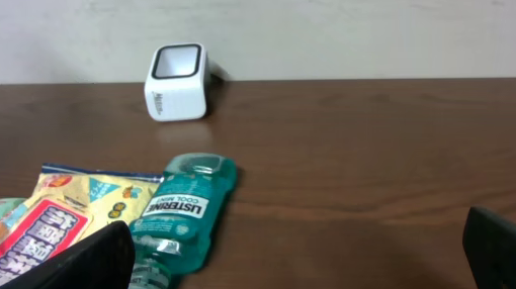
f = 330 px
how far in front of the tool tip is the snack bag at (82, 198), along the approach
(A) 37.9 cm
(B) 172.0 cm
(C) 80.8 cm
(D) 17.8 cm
D

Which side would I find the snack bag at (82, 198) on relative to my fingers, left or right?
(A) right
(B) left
B

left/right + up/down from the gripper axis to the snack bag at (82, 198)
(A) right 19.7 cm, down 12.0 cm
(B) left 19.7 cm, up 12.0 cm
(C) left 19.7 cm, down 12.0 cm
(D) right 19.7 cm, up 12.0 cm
C

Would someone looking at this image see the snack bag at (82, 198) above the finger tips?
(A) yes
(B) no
A

